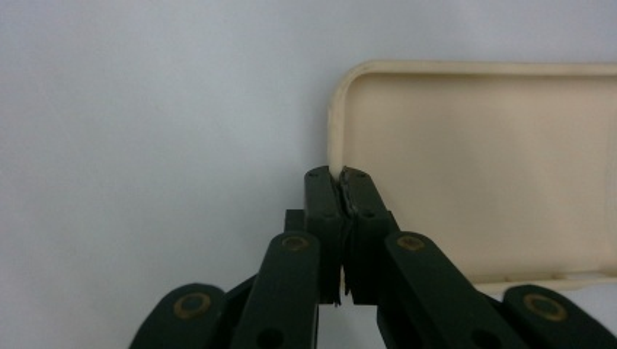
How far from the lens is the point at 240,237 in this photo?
116 mm

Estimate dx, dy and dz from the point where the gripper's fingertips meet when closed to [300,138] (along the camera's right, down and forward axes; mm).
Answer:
(-12, -19, 2)

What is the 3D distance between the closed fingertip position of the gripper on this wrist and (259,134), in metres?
0.033

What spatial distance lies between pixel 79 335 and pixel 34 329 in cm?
1.5

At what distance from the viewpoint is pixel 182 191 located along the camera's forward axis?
113 mm

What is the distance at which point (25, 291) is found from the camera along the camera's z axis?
0.367 ft

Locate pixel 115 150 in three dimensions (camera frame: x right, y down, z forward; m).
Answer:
(-0.067, -0.008, 0.110)

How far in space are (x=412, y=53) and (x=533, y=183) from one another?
6.9 cm

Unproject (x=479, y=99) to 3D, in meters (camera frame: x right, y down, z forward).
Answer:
(0.063, -0.027, 0.116)

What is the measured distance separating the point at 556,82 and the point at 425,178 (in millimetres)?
62

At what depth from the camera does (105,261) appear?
0.371ft

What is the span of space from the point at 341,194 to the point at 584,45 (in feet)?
0.377

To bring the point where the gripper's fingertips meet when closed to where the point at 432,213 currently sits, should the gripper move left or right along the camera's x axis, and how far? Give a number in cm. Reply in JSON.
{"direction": "right", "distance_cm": 3.8}

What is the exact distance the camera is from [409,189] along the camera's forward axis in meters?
0.112

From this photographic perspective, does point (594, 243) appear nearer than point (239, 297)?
No

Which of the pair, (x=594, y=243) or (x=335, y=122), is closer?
(x=335, y=122)

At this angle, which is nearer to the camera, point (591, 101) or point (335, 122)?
point (335, 122)

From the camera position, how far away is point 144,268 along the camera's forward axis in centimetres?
11.4

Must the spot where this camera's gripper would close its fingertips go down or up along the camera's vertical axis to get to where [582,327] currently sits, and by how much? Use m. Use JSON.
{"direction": "down", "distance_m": 0.016}

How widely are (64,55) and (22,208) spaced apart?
5.5cm

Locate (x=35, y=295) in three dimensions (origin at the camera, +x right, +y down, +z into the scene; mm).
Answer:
(-97, 44, 112)

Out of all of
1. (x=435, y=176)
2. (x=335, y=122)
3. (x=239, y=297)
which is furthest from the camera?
(x=435, y=176)

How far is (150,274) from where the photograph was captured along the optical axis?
115 mm

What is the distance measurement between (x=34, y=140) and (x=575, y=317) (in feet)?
0.499

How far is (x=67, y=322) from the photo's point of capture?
0.373ft

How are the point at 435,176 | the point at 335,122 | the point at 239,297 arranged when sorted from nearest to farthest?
the point at 239,297, the point at 335,122, the point at 435,176

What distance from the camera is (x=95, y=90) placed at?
0.108m
